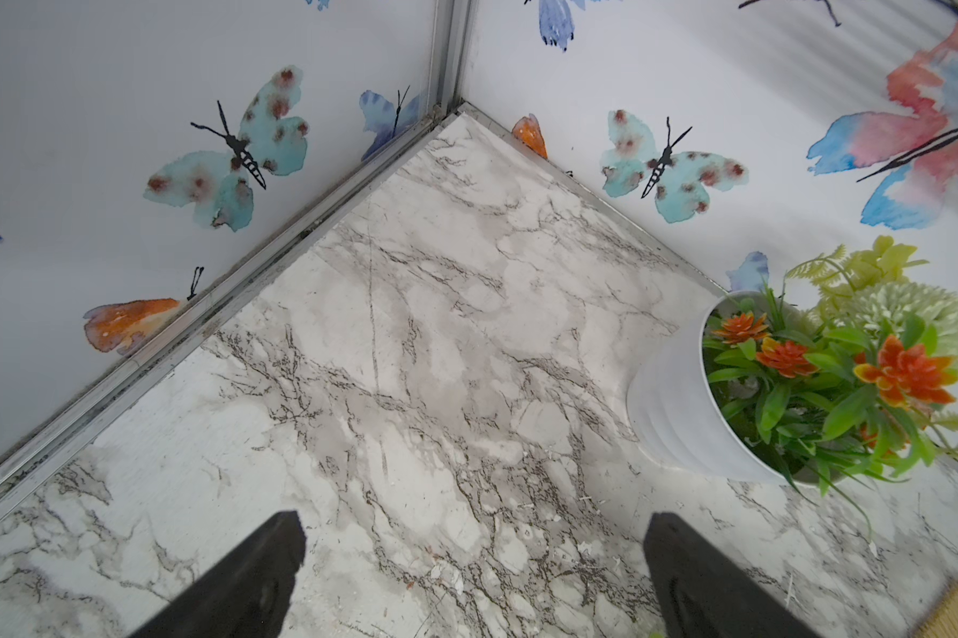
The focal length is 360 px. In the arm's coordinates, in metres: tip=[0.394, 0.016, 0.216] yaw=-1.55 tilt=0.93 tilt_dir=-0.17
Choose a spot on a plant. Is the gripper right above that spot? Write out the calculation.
Plant: pixel (775, 358)
Spot straight below the gripper: (407, 511)
Error right in the image: about 0.199 m
Error up in the image: about 0.078 m
Image right, in the arm's axes = (cos(yaw), sin(yaw)) = (cos(-1.55), sin(-1.55)) = (0.021, -1.000)
Image up, in the arm's axes = (-sin(yaw), cos(yaw)) = (1.000, 0.021)
Move = error right * image right + error up * image up = 0.199 * (0.021, -1.000) + 0.078 * (1.000, 0.021) = (0.082, -0.197) m
Target = tip + move = (0.394, 0.016) + (0.082, -0.197) = (0.476, -0.181) m
Length of the move = sqrt(0.082^2 + (-0.197)^2) = 0.213 m
Lined up (within 0.02 m)? 0.213 >= 0.02, so no
